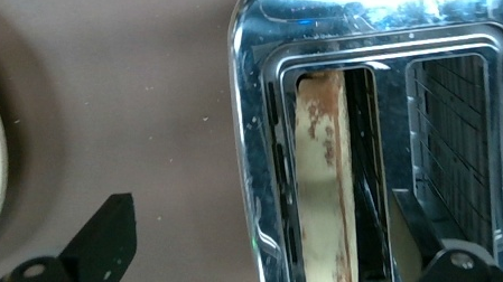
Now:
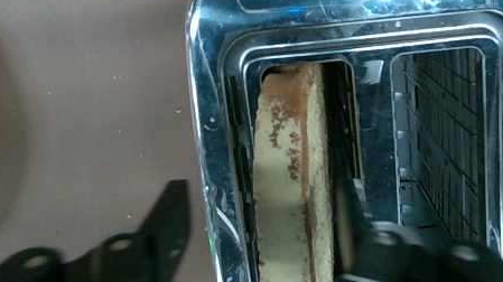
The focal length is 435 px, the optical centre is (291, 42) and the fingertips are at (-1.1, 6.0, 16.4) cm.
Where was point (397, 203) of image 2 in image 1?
[414, 193]
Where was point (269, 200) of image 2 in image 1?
[309, 183]
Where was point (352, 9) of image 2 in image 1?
[372, 23]
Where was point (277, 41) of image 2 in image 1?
[308, 52]
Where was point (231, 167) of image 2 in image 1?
[270, 160]
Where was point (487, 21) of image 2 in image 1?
[488, 32]
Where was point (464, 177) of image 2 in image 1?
[472, 170]
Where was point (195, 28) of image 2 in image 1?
[239, 42]
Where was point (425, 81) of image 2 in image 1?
[433, 85]
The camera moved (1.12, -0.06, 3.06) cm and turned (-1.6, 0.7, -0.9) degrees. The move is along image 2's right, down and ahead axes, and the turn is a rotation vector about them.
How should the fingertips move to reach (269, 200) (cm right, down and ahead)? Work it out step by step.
Same point in image 1: (309, 183)
Lens distortion: small
Without the rotation = (309, 183) rotated by (1.6, -0.7, 0.9) degrees = (301, 170)
Shift in x = 301 - 269 = 32 px
Pixels from centre = 301 - 291 = 10 px
Depth = (focal length * move right - pixels from centre * move ahead) / shift = (435 * 1.12 - 10 * 3.06) / 32 = (487.2 - 30.6) / 32 = 456.6 / 32 = 14.3 cm
Right of the camera = (x - centre x) * depth / focal length = (269 - 291) * 14.3 / 435 = -0.7 cm
Down from the camera = (y - centre y) * depth / focal length = (200 - 42) * 14.3 / 435 = 5.2 cm
From the fingertips = (right, down, depth) - fingertips = (-0.7, 5.2, 14.3) - (-1.1, 6.0, 16.4) = (0.4, -0.8, -2.1) cm
If I closed now, would that point be between the fingertips? maybe
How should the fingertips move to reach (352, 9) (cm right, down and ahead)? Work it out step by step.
Same point in image 1: (372, 23)
Lens distortion: small
Without the rotation = (372, 23) rotated by (1.6, -0.7, 0.9) degrees = (367, 12)
Shift in x = 367 - 352 = 15 px
Pixels from centre = 367 - 291 = 76 px
Depth = (focal length * move right - pixels from centre * move ahead) / shift = (435 * 1.12 - 76 * 3.06) / 15 = (487.2 - 232.56) / 15 = 254.64 / 15 = 17.0 cm
Right of the camera = (x - centre x) * depth / focal length = (352 - 291) * 17.0 / 435 = 2.4 cm
Down from the camera = (y - centre y) * depth / focal length = (9 - 42) * 17.0 / 435 = -1.3 cm
From the fingertips = (right, down, depth) - fingertips = (2.4, -1.3, 17.0) - (-1.1, 6.0, 16.4) = (3.5, -7.3, 0.6) cm
If I closed now, would that point be between the fingertips? no
